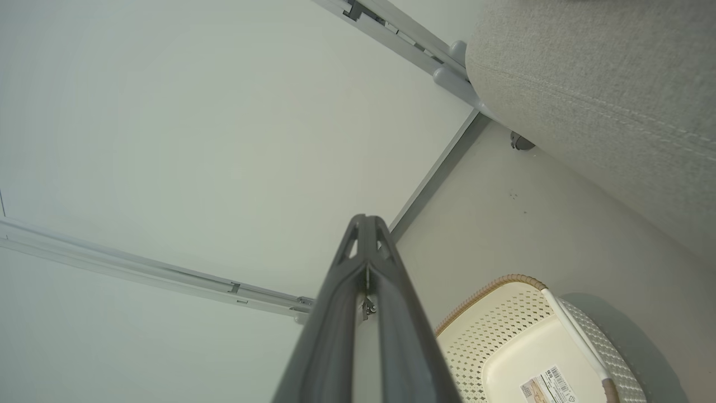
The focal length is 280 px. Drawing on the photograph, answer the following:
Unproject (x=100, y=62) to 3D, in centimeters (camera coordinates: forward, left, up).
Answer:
(60.8, 59.2, 32.1)

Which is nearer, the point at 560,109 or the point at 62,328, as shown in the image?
the point at 560,109

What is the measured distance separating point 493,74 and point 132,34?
74.7 cm

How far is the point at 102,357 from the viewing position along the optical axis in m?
0.687

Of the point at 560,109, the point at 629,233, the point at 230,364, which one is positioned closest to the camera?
the point at 560,109

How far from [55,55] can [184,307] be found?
2.415 ft

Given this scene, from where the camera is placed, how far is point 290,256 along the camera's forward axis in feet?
3.269

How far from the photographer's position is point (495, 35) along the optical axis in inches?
12.82

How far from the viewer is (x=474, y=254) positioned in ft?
2.202

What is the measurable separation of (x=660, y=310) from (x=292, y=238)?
2.867 ft

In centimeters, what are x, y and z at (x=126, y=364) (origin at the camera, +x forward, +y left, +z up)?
(70.6, 61.5, -43.5)

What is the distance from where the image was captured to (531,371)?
0.458 metres

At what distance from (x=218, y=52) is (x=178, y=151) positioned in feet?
0.958

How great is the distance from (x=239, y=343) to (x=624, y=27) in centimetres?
104.2

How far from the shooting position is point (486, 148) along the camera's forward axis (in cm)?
75.9

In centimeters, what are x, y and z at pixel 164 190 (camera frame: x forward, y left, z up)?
(80.3, 56.7, 3.1)

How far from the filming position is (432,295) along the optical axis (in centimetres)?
75.9

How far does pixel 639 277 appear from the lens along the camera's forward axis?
376 mm

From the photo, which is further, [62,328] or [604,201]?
[62,328]

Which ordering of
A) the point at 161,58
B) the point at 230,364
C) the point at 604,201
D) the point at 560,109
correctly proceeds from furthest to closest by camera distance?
the point at 230,364 → the point at 161,58 → the point at 604,201 → the point at 560,109

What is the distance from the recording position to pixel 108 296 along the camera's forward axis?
2.522 feet

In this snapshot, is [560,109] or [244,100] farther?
[244,100]

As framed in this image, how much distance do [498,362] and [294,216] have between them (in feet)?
2.180
